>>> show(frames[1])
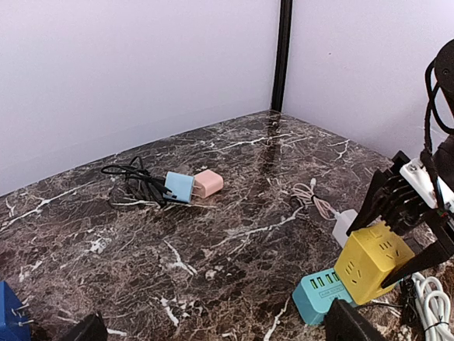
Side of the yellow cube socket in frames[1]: right.
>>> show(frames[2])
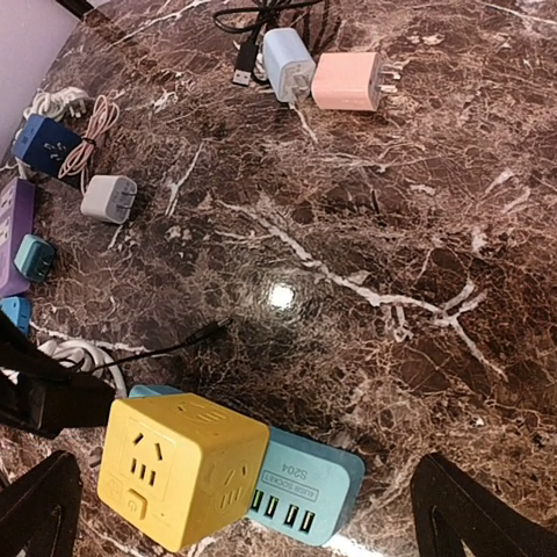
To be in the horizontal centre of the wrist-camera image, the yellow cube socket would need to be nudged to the right.
